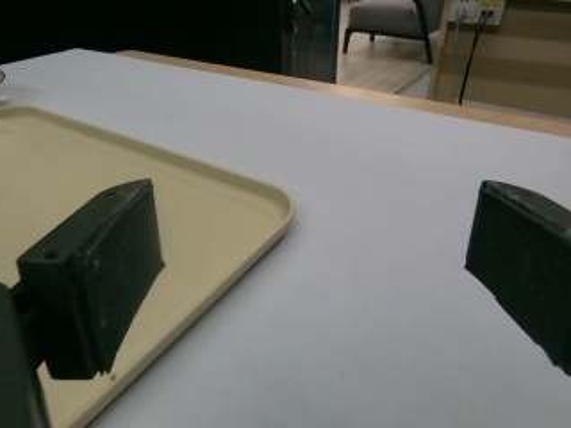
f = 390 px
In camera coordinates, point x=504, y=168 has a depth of 12.7 inches.
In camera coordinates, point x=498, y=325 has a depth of 7.5 inches.
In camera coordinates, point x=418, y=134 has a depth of 15.1 inches.
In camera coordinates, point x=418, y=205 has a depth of 11.0 inches.
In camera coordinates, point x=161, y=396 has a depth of 6.6 inches.
